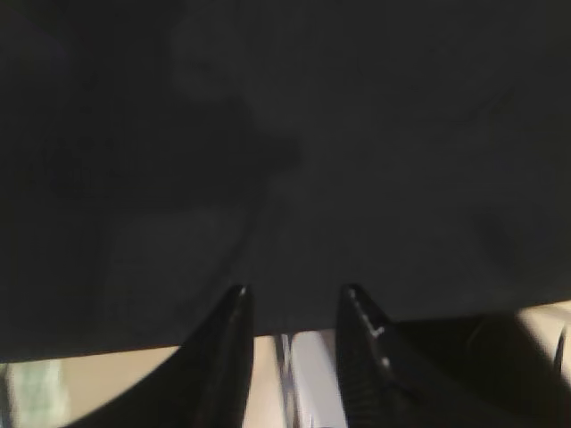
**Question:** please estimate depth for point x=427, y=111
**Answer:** The depth is 22.1 cm.

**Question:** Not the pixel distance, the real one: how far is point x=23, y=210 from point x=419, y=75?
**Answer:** Straight line: 20.7 cm.

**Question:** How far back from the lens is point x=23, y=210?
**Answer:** Estimated at 21.8 cm.

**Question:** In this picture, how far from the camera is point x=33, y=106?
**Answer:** I'd estimate 21.3 cm.

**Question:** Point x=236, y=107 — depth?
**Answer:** About 21.7 cm from the camera.

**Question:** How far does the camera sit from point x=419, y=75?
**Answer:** 21.9 cm or so.

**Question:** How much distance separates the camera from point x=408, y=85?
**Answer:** I'd say 22.0 cm.

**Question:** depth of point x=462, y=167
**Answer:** 22.6 cm, roughly.

